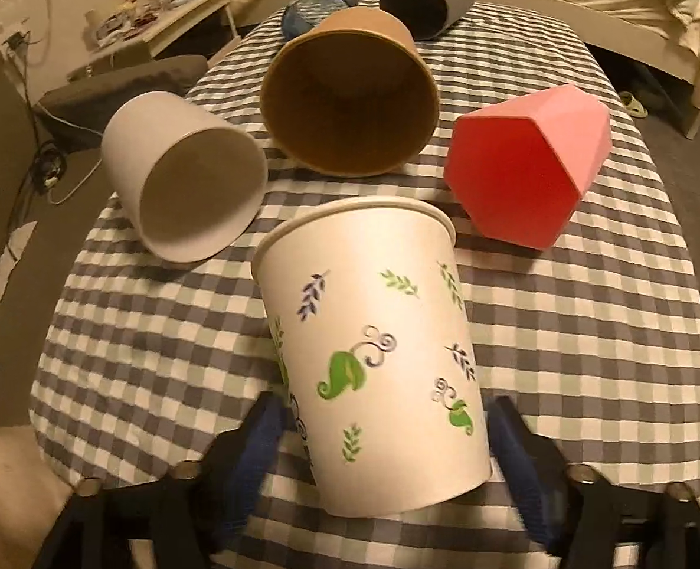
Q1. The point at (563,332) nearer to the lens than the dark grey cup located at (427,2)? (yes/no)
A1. Yes.

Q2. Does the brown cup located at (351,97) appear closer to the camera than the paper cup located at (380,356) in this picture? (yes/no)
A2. No.

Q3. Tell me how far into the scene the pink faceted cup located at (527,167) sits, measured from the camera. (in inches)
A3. It's 5.0 inches away.

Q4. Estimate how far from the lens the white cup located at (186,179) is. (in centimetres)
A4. 19.6 centimetres.

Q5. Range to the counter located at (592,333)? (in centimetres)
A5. It's roughly 13.7 centimetres from the lens.

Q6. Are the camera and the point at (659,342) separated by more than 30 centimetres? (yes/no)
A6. No.

